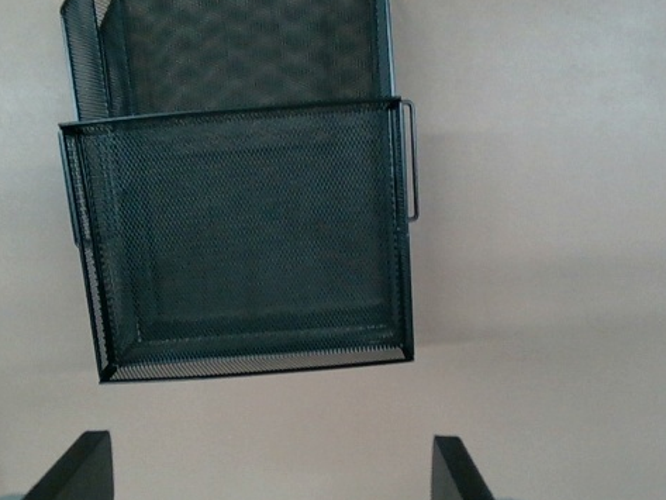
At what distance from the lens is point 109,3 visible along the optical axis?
0.497 meters

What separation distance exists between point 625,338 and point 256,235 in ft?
1.329

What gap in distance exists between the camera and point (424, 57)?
1.748 feet

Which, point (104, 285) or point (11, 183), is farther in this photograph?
point (11, 183)

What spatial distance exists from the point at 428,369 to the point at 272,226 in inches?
8.94

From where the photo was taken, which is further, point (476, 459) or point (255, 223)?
point (476, 459)

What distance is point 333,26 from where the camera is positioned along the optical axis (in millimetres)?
523

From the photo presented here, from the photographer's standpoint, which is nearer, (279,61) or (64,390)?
(279,61)

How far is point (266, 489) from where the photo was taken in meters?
0.602

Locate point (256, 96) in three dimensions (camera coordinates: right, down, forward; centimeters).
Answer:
(-7.5, -15.0, 53.1)

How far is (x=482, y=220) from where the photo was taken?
0.561m

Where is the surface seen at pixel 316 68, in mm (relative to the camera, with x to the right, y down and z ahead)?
(-17, -177, 529)

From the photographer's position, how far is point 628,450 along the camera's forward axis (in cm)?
60.9

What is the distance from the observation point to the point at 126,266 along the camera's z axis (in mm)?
484

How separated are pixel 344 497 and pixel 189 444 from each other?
0.598 ft

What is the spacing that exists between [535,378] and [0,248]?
57.9cm

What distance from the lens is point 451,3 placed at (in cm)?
52.5

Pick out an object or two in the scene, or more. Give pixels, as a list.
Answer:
- mesh basket [240, 164]
